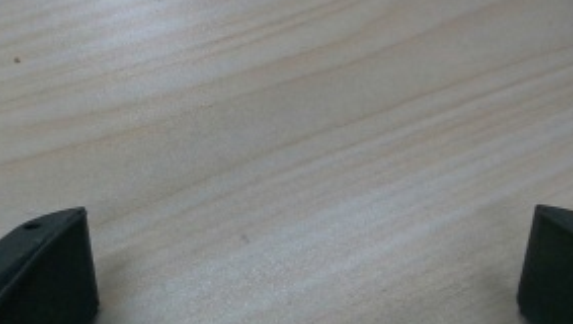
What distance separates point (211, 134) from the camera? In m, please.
0.140 metres

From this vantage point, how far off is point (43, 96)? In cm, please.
14.5 centimetres

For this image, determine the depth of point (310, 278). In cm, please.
11.8 centimetres

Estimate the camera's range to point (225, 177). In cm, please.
13.2 centimetres

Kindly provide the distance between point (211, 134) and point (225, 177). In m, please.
0.016 metres

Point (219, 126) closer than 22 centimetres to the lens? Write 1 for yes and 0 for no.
1

